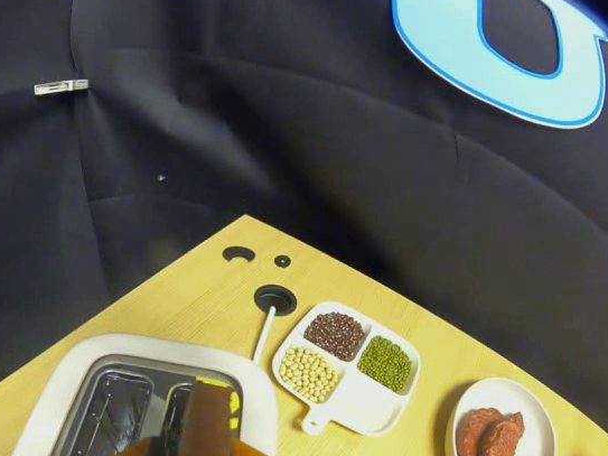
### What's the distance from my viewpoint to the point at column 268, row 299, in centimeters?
46.1cm

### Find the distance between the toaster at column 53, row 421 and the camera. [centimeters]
11.8cm

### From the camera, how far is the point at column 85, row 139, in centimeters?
63.9cm

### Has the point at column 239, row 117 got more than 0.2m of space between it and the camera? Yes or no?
Yes

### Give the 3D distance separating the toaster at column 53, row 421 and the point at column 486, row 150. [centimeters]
55.0cm

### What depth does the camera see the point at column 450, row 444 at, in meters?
0.311m

